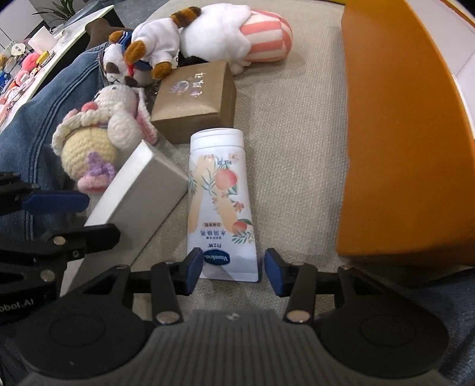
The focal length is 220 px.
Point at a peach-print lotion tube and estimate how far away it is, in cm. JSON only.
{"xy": [219, 202], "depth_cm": 14.8}
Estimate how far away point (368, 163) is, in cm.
11.7
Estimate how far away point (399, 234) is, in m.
0.074
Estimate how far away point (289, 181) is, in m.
0.165
